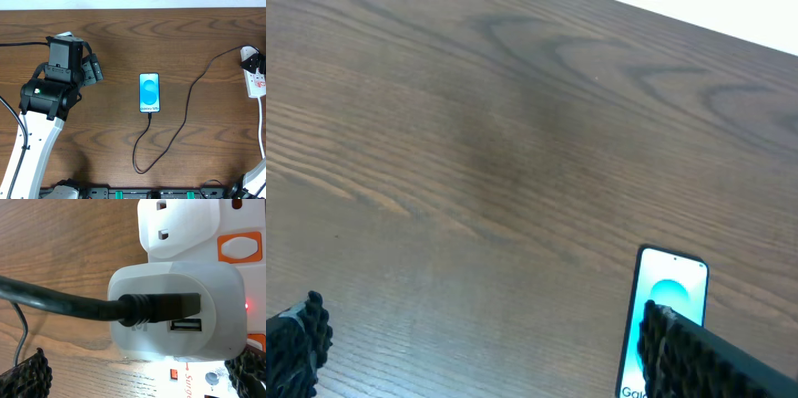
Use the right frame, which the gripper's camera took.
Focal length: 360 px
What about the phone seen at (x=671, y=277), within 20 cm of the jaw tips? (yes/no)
No
